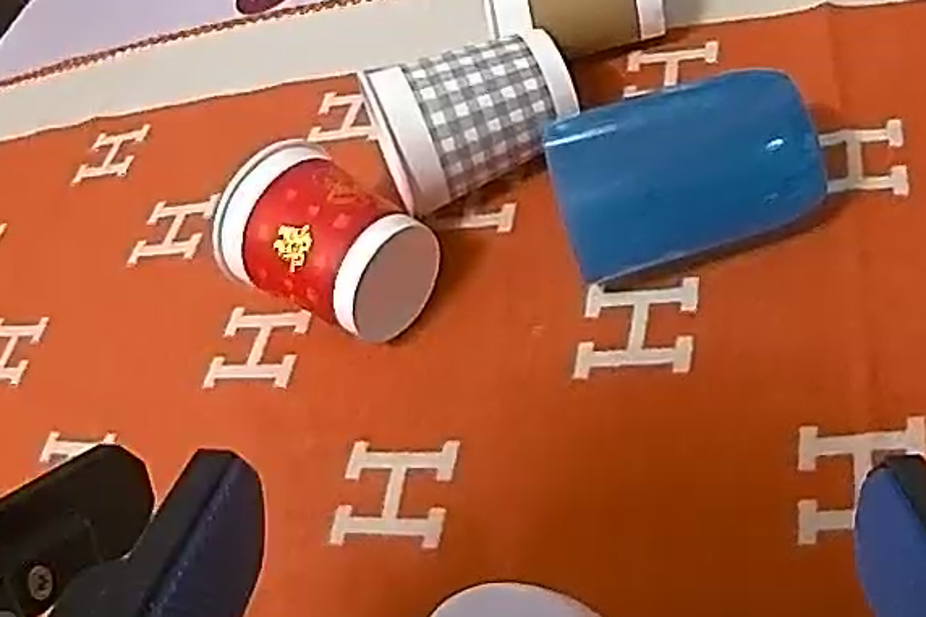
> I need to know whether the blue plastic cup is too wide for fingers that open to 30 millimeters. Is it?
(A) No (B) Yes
B
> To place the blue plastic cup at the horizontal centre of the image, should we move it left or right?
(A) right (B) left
B
